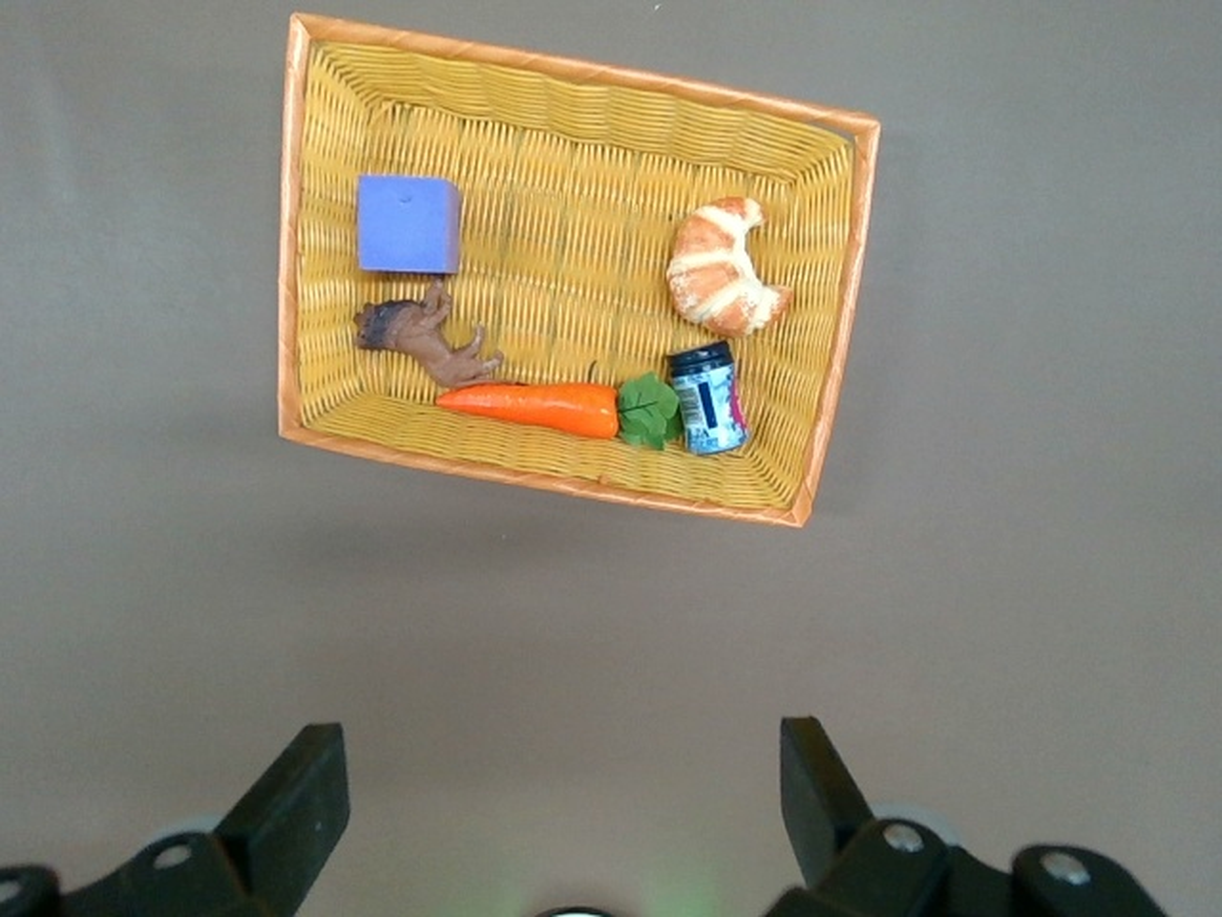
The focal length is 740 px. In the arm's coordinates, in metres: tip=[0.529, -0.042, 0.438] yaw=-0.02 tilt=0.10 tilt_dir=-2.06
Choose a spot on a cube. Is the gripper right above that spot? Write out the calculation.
Cube: at (409, 222)
Spot straight below the gripper: (618, 434)
Gap right in the image ≈ -0.140 m
Gap up in the image ≈ 0.152 m
Image right, in the arm's axes = (cos(yaw), sin(yaw)) = (cos(-0.02), sin(-0.02)) = (1.000, -0.020)
Image up, in the arm's axes = (-sin(yaw), cos(yaw)) = (0.020, 1.000)
Move = gap right · image right + gap up · image up = -0.140 · (1.000, -0.020) + 0.152 · (0.020, 1.000) = (-0.137, 0.155) m
Target = tip + move = (0.529, -0.042) + (-0.137, 0.155) = (0.392, 0.113) m
Length of the move = √((-0.137)² + 0.155²) = 0.207 m
Lined up (within 0.02 m)? 0.207 ≥ 0.02, so no
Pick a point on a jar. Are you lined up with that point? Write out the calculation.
Jar: at (711, 398)
Spot straight below the gripper: (618, 434)
Gap right in the image ≈ 0.067 m
Gap up in the image ≈ 0.028 m
Image right, in the arm's axes = (cos(yaw), sin(yaw)) = (cos(-0.02), sin(-0.02)) = (1.000, -0.020)
Image up, in the arm's axes = (-sin(yaw), cos(yaw)) = (0.020, 1.000)
Move = gap right · image right + gap up · image up = 0.067 · (1.000, -0.020) + 0.028 · (0.020, 1.000) = (0.068, 0.027) m
Target = tip + move = (0.529, -0.042) + (0.068, 0.027) = (0.597, -0.015) m
Length of the move = √(0.068² + 0.027²) = 0.073 m
Lined up (within 0.02 m)? 0.073 ≥ 0.02, so no
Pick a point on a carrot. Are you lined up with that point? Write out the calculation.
Carrot: at (533, 405)
Spot straight below the gripper: (618, 434)
Gap right in the image ≈ -0.064 m
Gap up in the image ≈ 0.022 m
Image right, in the arm's axes = (cos(yaw), sin(yaw)) = (cos(-0.02), sin(-0.02)) = (1.000, -0.020)
Image up, in the arm's axes = (-sin(yaw), cos(yaw)) = (0.020, 1.000)
Move = gap right · image right + gap up · image up = -0.064 · (1.000, -0.020) + 0.022 · (0.020, 1.000) = (-0.064, 0.023) m
Target = tip + move = (0.529, -0.042) + (-0.064, 0.023) = (0.465, -0.019) m
Length of the move = √((-0.064)² + 0.023²) = 0.068 m
Lined up (within 0.02 m)? 0.068 ≥ 0.02, so no
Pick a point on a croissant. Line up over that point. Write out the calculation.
Croissant: at (726, 266)
Spot straight below the gripper: (618, 434)
Gap right in the image ≈ 0.078 m
Gap up in the image ≈ 0.122 m
Image right, in the arm's axes = (cos(yaw), sin(yaw)) = (cos(-0.02), sin(-0.02)) = (1.000, -0.020)
Image up, in the arm's axes = (-sin(yaw), cos(yaw)) = (0.020, 1.000)
Move = gap right · image right + gap up · image up = 0.078 · (1.000, -0.020) + 0.122 · (0.020, 1.000) = (0.080, 0.120) m
Target = tip + move = (0.529, -0.042) + (0.080, 0.120) = (0.609, 0.078) m
Length of the move = √(0.080² + 0.120²) = 0.144 m
Lined up to begin with (within 0.02 m)? 0.144 ≥ 0.02, so no
